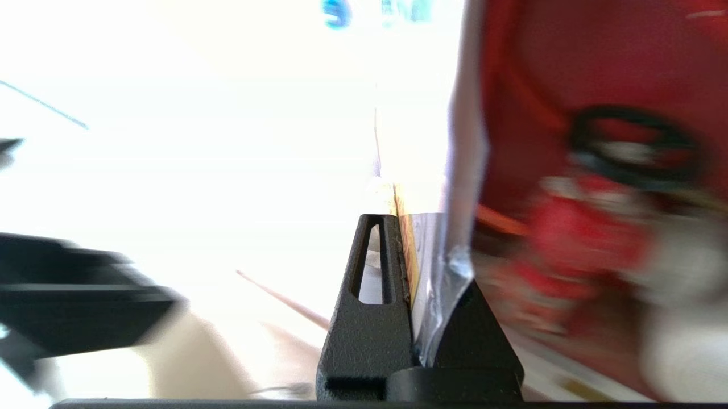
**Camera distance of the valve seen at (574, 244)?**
The distance from the camera to the valve seen at (574, 244) is 39.2cm.

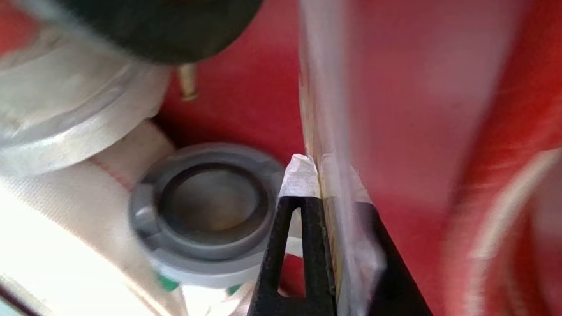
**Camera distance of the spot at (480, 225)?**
The distance from the camera to the spot at (480, 225) is 10.3cm.

